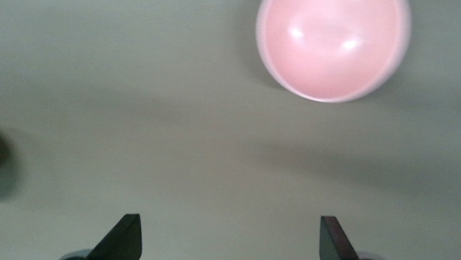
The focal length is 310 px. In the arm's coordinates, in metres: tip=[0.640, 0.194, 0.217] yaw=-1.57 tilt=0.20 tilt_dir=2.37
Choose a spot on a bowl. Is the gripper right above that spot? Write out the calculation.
Bowl: at (333, 29)
Going straight down, the gripper lands at: (267, 115)
Gap right in the picture ≈ 0.071 m
Gap up in the picture ≈ 0.101 m
Picture right, in the arm's axes = (cos(yaw), sin(yaw)) = (cos(-1.57), sin(-1.57)) = (0.001, -1.000)
Picture up, in the arm's axes = (-sin(yaw), cos(yaw)) = (1.000, 0.001)
Move = gap right × picture right + gap up × picture up = 0.071 × (0.001, -1.000) + 0.101 × (1.000, 0.001) = (0.101, -0.071) m
Target = tip + move = (0.640, 0.194) + (0.101, -0.071) = (0.741, 0.123) m
Distance to move = √(0.101² + (-0.071)²) = 0.123 m
Lined up (within 0.02 m)? 0.123 ≥ 0.02, so no
